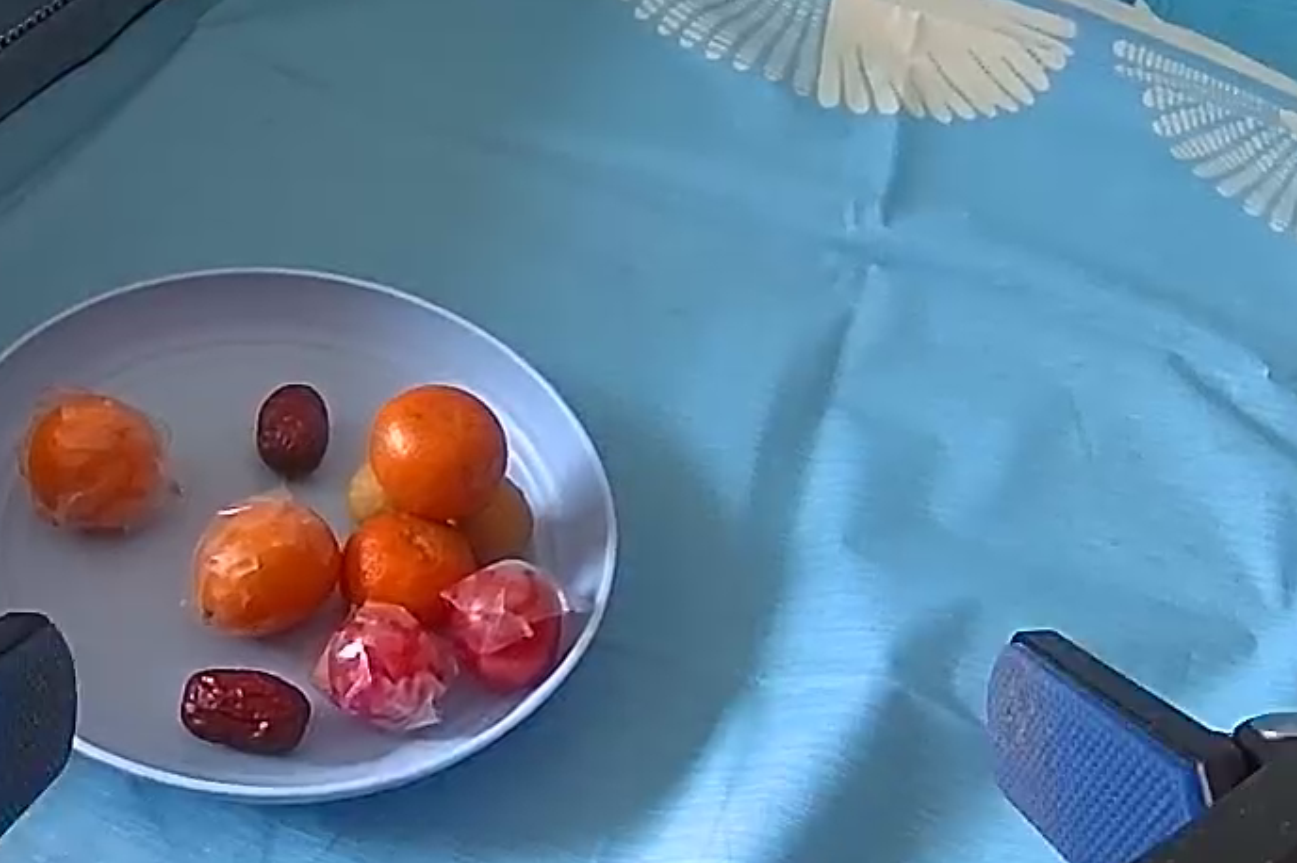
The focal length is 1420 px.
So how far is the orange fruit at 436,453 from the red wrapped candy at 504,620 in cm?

approximately 4.9 cm

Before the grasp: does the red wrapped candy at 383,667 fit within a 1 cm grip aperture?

no

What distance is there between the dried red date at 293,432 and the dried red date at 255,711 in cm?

approximately 10.0 cm

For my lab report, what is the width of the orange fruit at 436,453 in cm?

approximately 3.7 cm

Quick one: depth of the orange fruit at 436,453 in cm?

approximately 37.6 cm

